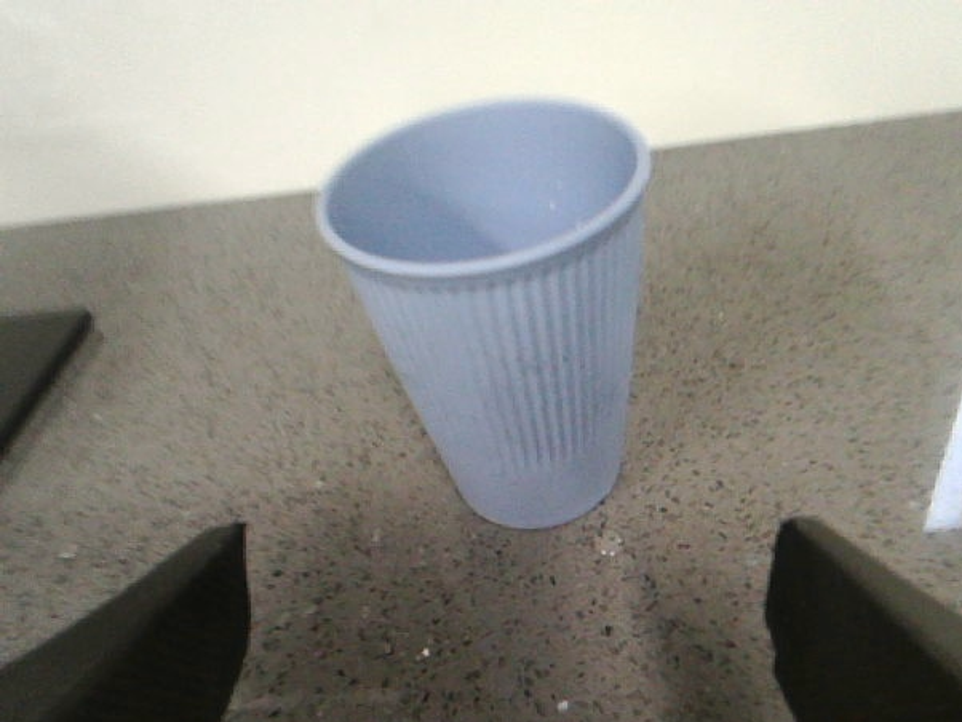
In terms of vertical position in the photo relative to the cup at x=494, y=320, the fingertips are further down.
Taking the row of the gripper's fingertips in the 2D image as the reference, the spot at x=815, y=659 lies below it.
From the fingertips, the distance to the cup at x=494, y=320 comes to 0.07 m.
